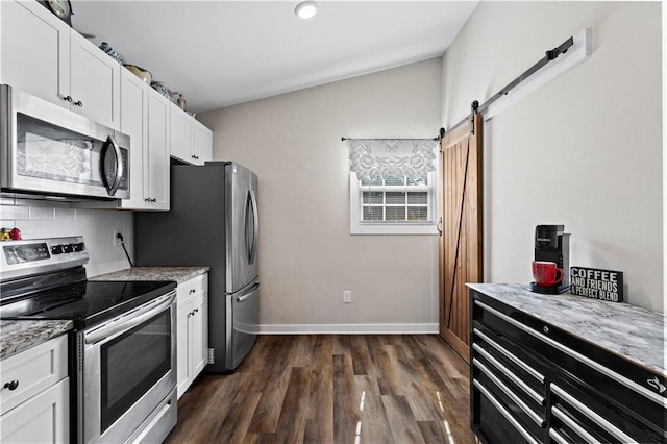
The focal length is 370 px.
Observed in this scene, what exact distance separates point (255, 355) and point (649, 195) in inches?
123

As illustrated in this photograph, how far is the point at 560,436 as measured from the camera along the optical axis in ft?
4.13

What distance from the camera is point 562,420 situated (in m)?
1.25

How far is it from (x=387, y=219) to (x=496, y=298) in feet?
8.28

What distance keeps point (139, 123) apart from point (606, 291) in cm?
285

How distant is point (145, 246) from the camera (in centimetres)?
307

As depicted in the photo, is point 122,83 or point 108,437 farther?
point 122,83

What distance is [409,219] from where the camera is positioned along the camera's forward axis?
4.20m

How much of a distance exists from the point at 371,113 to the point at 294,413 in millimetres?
3086

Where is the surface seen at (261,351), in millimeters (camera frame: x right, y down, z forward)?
(-700, 1254, 3607)

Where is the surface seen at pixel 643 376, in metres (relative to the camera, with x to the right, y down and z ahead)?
(0.79, 0.39, 0.95)

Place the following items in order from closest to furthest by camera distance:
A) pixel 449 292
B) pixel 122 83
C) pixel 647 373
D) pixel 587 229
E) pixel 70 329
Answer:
pixel 647 373 → pixel 70 329 → pixel 587 229 → pixel 122 83 → pixel 449 292

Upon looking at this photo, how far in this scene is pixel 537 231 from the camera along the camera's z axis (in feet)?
6.43

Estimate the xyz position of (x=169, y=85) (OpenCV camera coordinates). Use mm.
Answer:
(-1489, -1234, 3387)

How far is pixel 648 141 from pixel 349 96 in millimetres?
3104

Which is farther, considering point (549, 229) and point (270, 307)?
point (270, 307)

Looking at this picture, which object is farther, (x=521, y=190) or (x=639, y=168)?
(x=521, y=190)

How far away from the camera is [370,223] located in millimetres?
4180

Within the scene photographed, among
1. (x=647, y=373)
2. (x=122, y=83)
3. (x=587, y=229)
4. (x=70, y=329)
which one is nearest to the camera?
(x=647, y=373)

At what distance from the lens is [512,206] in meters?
2.59

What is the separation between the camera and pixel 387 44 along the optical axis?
11.4 ft

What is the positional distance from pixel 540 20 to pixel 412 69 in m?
2.02

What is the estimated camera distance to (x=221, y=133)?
13.7ft
